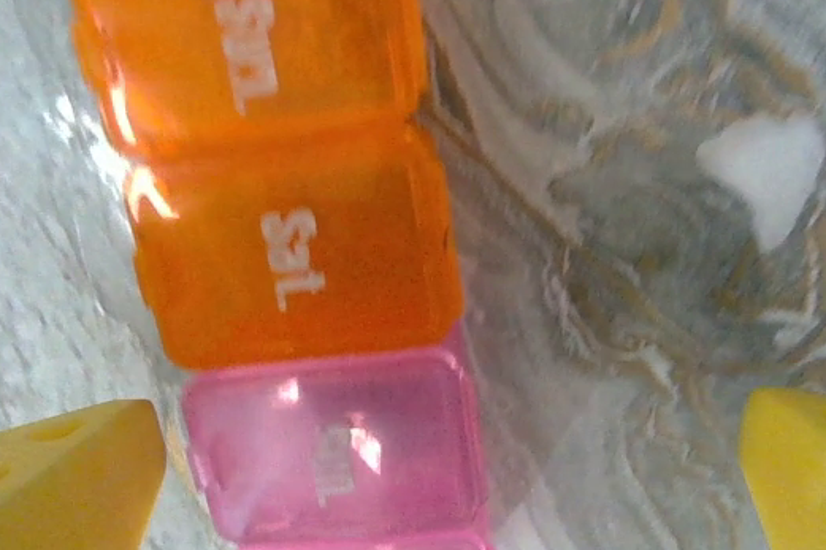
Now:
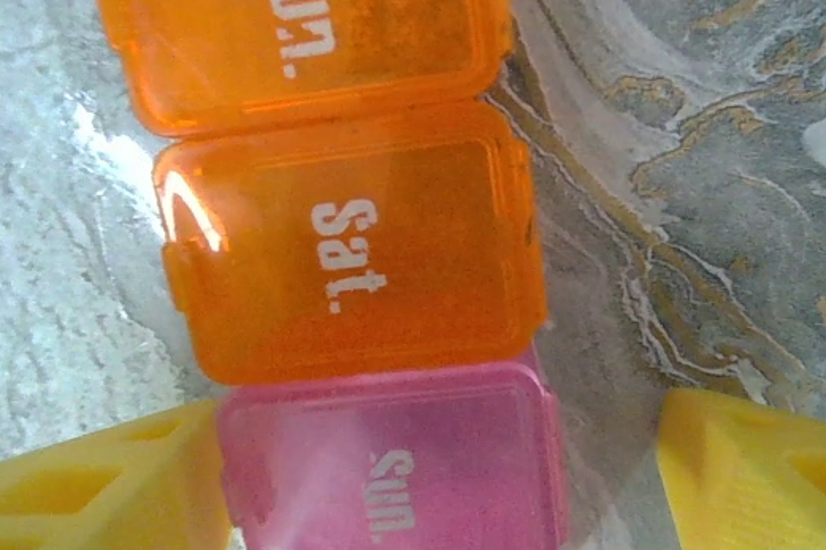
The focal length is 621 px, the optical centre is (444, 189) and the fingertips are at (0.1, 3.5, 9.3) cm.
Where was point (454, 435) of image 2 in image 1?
[387, 411]
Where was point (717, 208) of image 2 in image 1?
[624, 215]
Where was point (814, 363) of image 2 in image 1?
[711, 348]
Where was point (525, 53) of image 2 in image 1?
[454, 80]
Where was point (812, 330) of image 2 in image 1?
[709, 319]
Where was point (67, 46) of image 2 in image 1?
[47, 75]
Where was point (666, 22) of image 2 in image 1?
[577, 53]
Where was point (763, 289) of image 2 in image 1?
[666, 284]
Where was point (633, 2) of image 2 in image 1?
[548, 35]
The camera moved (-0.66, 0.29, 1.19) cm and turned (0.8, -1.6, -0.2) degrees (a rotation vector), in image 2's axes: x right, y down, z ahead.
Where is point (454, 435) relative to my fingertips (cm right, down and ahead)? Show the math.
Same point in image 1: (387, 411)
Lens distortion: small
With the camera's turn undone = (387, 411) rotated by (-0.8, 1.6, 0.2) degrees = (403, 420)
Parallax in x = 403 - 454 = -51 px
Pixels from centre = 403 - 444 = -41 px
Depth = (focal length × move right - pixels from centre × move ahead) / parallax = (621 × (-0.66) - (-41) × 1.19) / (-51) = (-409.86 - (-48.79)) / (-51) = -361.07 / (-51) = 7.1 cm
Right of the camera = (x - centre x) × depth / focal length = (454 - 444) × 7.1 / 621 = 0.1 cm
Down from the camera = (y - centre y) × depth / focal length = (435 - 189) × 7.1 / 621 = 2.8 cm
Offset = (right, down, depth) - fingertips = (0.1, 2.8, 7.1) - (0.1, 3.5, 9.3) = (0.0, -0.7, -2.2) cm
Between the fingers? maybe
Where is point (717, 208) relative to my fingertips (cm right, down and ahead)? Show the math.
Same point in image 1: (624, 215)
Lens distortion: small
With the camera's turn undone = (624, 215) rotated by (-0.8, 1.6, 0.2) degrees = (643, 225)
Parallax in x = 643 - 717 = -74 px
Pixels from centre = 643 - 444 = 199 px
Depth = (focal length × move right - pixels from centre × move ahead) / parallax = (621 × (-0.66) - 199 × 1.19) / (-74) = (-409.86 - 236.81) / (-74) = -646.67 / (-74) = 8.7 cm
Right of the camera = (x - centre x) × depth / focal length = (717 - 444) × 8.7 / 621 = 3.8 cm
Down from the camera = (y - centre y) × depth / focal length = (208 - 189) × 8.7 / 621 = 0.3 cm
Offset = (right, down, depth) - fingertips = (3.8, 0.3, 8.7) - (0.1, 3.5, 9.3) = (3.7, -3.2, -0.6) cm
Between the fingers? no
